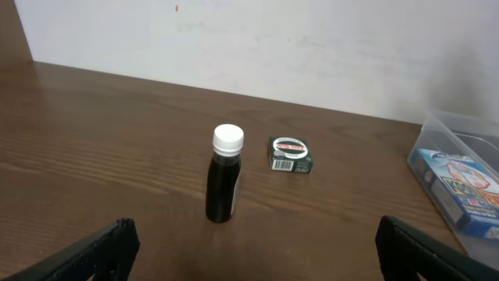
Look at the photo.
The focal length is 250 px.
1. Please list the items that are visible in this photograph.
A black bottle with a white cap, a small dark box with a white ring on top, and a clear container holding a blue printed box are visible.
2. How much more must the gripper move forward for its fingers to be level with the small dark box at pixel column 291, row 153?
26.8cm ahead.
3. Measure the gap from the fingertips to the white-capped bottle at pixel column 226, row 185.
Around 17.1cm to the white-capped bottle at pixel column 226, row 185.
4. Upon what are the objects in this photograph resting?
On a brown wooden surface
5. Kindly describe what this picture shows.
The picture shows a brown wooden tabletop against a white wall, with a white-capped black bottle, a small dark box and a clear container holding a blue box, while two dark gripper fingers appear at the lower edge.
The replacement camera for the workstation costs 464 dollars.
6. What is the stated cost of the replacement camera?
The replacement camera costs 464 dollars.
